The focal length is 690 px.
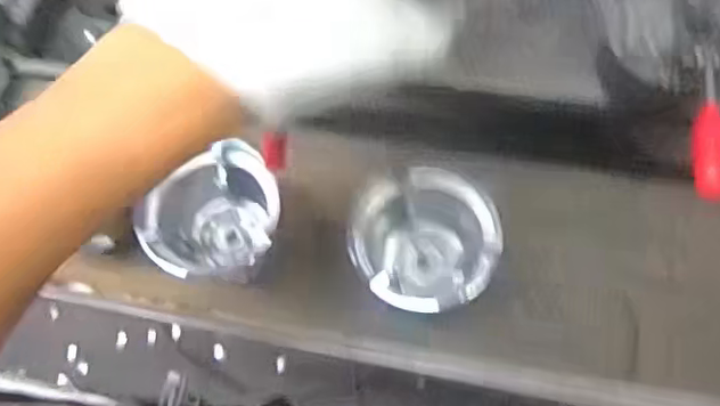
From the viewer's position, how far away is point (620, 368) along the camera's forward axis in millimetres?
477

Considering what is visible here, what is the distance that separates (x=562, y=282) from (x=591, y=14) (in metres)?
0.182

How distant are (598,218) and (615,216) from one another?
12mm

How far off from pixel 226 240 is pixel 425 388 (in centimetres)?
81.1

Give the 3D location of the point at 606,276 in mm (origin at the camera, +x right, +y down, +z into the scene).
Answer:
(174, 52, 490)

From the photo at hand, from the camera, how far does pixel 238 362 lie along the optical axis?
4.233ft

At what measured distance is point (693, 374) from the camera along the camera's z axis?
1.540 feet

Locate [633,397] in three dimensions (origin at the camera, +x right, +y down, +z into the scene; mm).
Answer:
(186, 132, 472)

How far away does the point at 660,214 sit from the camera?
19.31 inches

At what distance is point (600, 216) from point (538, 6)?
15.9 centimetres

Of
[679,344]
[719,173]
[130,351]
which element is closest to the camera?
[719,173]

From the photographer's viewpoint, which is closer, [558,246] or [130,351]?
[558,246]

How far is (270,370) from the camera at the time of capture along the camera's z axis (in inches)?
51.10

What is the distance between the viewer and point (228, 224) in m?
0.511

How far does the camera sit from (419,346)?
48.5 cm

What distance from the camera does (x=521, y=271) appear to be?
48.6 cm

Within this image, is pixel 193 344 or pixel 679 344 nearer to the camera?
pixel 679 344

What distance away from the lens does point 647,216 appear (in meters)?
0.492

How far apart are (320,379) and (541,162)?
90.9cm

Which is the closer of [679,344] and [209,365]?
[679,344]

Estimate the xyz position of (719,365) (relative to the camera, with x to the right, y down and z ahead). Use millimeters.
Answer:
(241, 109, 465)

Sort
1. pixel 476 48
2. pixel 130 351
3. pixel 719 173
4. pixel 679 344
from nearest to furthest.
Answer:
pixel 719 173
pixel 476 48
pixel 679 344
pixel 130 351

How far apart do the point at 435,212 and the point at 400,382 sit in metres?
0.821
